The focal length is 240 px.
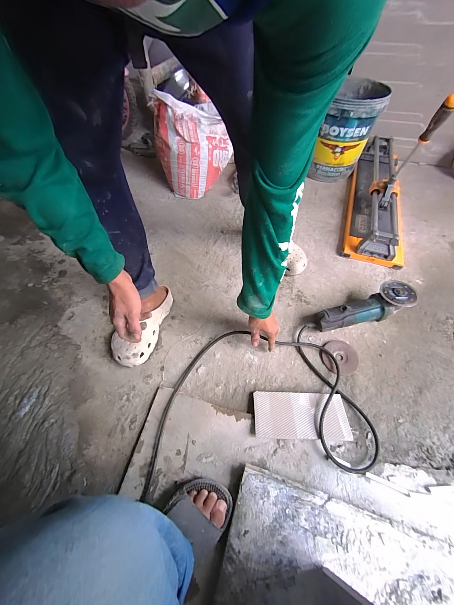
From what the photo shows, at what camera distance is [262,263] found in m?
0.460

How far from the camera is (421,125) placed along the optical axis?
3.690 feet

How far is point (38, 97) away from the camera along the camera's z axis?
29.0cm

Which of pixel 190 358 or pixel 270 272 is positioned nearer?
pixel 270 272

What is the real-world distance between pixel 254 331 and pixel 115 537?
0.497m

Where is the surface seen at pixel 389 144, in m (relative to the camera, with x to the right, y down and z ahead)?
(0.786, -0.768, 1.176)

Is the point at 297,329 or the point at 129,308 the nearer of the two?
the point at 129,308

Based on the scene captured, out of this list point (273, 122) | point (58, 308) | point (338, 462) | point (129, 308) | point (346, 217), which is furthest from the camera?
point (346, 217)

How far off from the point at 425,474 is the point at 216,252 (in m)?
0.833

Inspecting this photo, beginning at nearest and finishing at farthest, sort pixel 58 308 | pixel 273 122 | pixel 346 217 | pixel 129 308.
pixel 273 122 → pixel 129 308 → pixel 58 308 → pixel 346 217

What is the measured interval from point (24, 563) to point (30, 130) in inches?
15.60

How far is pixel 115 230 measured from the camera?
1.740ft

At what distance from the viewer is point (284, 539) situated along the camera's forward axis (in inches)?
17.96

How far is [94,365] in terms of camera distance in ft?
2.202

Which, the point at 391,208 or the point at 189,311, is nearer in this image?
the point at 189,311

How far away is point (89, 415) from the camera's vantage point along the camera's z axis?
1.977 feet

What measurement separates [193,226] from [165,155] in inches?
13.19

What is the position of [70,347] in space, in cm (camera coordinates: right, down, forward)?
(-43.9, 12.7, 68.3)

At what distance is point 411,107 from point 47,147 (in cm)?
154.3

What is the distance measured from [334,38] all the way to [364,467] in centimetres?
69.8

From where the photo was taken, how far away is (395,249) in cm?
83.0

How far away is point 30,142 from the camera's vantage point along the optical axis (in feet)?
0.958

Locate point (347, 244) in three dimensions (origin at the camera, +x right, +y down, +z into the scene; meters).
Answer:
(0.438, -0.211, 0.887)
